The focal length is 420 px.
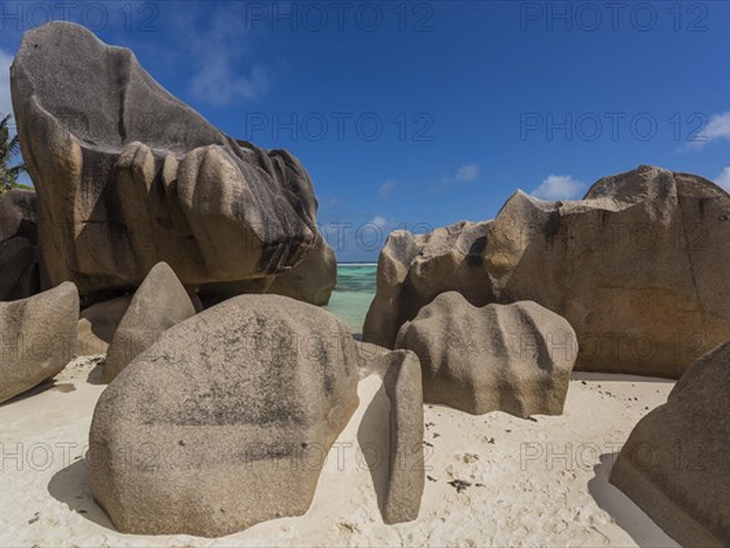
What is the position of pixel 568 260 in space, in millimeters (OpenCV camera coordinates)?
(2608, -174, 5271)

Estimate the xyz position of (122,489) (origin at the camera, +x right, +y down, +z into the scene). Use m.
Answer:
(-1.17, 1.04, 2.08)

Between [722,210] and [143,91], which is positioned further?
[143,91]

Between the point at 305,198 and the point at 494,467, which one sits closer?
the point at 494,467

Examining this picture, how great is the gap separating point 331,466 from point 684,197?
523cm

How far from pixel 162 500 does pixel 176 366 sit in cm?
67

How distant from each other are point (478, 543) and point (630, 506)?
38.8 inches

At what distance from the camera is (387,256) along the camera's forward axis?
264 inches

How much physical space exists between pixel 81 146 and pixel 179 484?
17.3 feet

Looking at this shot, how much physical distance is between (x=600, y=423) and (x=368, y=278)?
29.4 meters

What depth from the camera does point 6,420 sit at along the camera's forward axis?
11.2 ft

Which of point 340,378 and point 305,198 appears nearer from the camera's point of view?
point 340,378

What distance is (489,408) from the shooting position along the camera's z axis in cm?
363

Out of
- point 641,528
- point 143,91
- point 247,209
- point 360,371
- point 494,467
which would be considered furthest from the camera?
point 143,91

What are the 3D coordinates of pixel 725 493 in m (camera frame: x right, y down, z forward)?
(1.77, 1.08, 2.00)

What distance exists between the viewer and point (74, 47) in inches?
251

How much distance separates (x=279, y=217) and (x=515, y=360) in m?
4.14

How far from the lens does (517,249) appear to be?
17.2 ft

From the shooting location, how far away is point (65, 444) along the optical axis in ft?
9.80

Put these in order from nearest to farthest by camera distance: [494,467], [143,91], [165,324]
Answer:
1. [494,467]
2. [165,324]
3. [143,91]

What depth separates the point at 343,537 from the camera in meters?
2.14

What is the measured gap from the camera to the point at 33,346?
12.1 feet

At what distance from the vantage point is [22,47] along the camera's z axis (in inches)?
231
